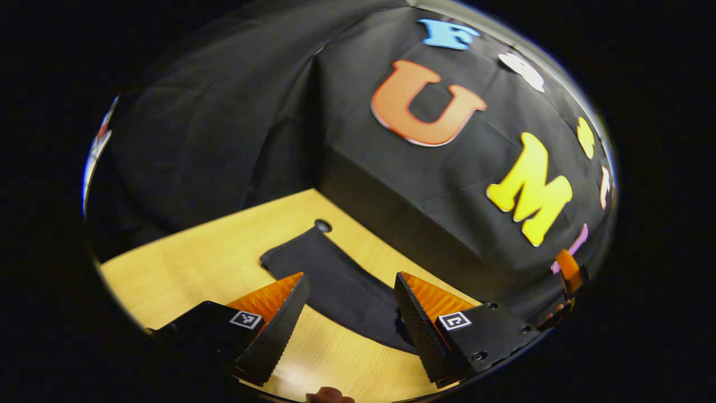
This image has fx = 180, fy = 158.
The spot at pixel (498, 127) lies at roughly 14 in from the camera.
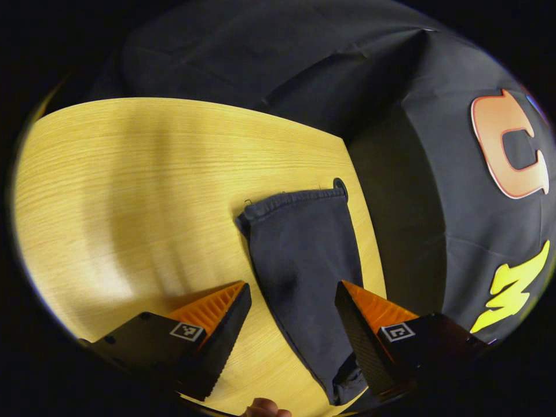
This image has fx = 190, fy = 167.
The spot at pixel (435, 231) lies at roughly 11 in from the camera.
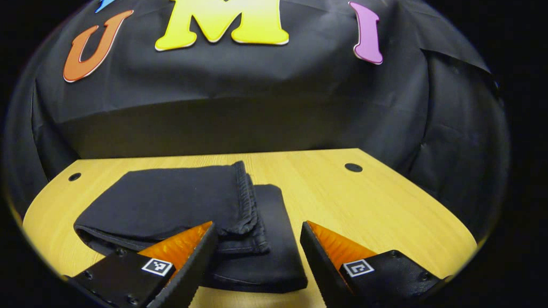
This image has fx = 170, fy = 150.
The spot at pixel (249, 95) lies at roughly 16 in from the camera.
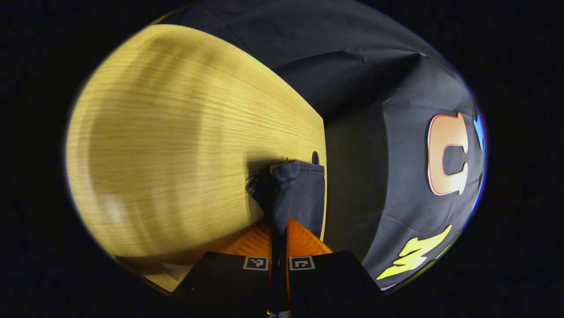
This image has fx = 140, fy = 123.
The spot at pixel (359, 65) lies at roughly 10 in from the camera.
